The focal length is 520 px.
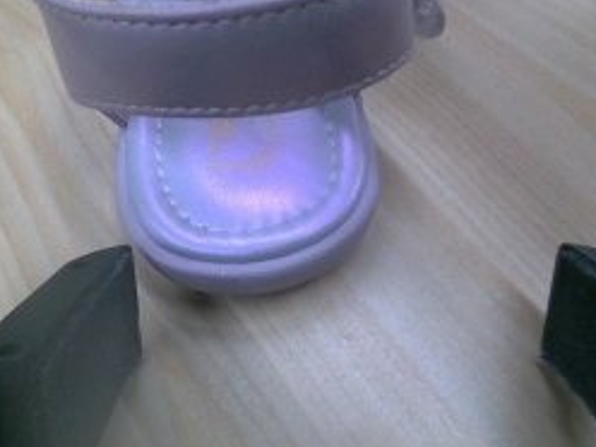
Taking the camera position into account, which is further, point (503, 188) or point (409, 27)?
point (503, 188)

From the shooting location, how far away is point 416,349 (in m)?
0.102

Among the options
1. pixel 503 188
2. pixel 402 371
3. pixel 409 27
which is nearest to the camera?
pixel 409 27

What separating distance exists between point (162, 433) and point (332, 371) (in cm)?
3.4

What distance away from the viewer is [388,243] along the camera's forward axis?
11.4cm

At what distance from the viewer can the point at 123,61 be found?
2.80 inches

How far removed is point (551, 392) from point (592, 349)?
2.5 cm

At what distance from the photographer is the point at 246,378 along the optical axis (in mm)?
100

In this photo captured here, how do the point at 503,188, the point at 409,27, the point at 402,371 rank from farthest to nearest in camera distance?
the point at 503,188
the point at 402,371
the point at 409,27

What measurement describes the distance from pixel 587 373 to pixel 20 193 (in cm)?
12.1

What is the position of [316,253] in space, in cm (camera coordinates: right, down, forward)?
(0.3, 0.6, 9.9)

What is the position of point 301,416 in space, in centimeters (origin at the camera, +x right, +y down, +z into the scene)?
(0.1, 3.6, 9.6)

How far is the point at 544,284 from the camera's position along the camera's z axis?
10.9 centimetres

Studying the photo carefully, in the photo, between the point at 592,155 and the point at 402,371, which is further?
the point at 592,155

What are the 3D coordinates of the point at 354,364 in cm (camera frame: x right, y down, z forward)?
(1.1, 2.7, 10.1)

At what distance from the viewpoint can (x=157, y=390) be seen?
9.9cm

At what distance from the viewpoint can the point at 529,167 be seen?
12.4 cm

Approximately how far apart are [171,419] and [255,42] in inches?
2.70

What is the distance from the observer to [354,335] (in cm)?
10.4

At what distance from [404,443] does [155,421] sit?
46 millimetres

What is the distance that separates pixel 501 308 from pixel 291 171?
2.00 inches

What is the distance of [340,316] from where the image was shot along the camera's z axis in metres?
0.106

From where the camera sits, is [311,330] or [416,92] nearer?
[311,330]
